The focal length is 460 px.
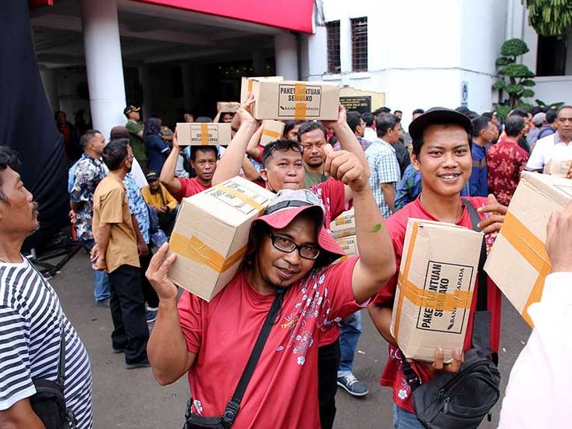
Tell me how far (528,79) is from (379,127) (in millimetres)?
13986

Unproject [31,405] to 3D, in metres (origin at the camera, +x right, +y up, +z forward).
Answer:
(-0.93, -0.70, 1.72)

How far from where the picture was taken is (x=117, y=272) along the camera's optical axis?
13.0 feet

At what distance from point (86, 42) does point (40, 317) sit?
776 centimetres

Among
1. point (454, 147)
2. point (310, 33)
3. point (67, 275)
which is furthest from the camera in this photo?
point (310, 33)

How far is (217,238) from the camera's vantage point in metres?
1.56

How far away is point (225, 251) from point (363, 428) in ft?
7.43

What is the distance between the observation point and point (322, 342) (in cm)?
232

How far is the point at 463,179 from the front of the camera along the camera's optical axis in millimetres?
1916

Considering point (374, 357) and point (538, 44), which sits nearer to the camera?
point (374, 357)

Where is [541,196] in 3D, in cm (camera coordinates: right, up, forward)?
(59, 4, 105)

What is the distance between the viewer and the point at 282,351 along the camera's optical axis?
63.9 inches

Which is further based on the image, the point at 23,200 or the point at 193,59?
the point at 193,59

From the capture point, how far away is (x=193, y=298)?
1.77 metres

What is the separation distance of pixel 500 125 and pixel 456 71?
238 centimetres

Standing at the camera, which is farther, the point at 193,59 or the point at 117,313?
the point at 193,59

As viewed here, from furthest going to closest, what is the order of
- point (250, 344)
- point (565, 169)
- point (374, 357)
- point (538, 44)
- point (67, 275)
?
point (538, 44) → point (67, 275) → point (565, 169) → point (374, 357) → point (250, 344)

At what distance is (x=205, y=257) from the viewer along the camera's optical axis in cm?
159

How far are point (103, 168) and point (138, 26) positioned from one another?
7.80m

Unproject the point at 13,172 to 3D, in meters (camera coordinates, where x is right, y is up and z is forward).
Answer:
(-1.15, 0.18, 1.98)

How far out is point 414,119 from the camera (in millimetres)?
1926

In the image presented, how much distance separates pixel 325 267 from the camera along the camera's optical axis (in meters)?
1.78

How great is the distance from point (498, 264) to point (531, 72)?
17.0m
